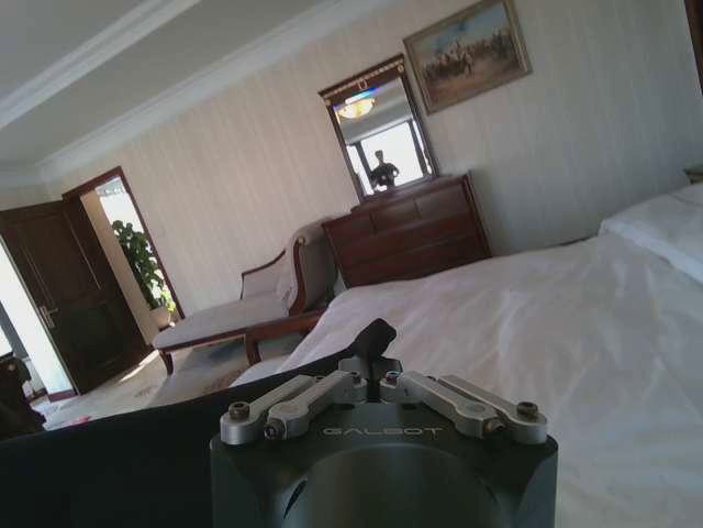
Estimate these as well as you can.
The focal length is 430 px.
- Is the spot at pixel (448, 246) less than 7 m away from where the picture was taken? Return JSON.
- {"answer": true}
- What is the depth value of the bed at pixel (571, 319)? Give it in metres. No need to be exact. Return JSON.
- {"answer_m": 0.91}
